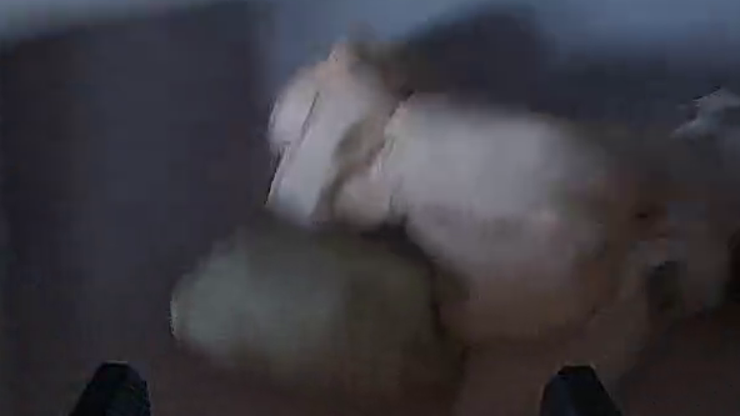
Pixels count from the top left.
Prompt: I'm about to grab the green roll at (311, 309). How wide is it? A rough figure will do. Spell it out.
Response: six centimetres

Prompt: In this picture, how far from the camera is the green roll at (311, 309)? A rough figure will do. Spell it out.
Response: twenty-five centimetres

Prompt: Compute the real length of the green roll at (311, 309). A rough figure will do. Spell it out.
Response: ten centimetres

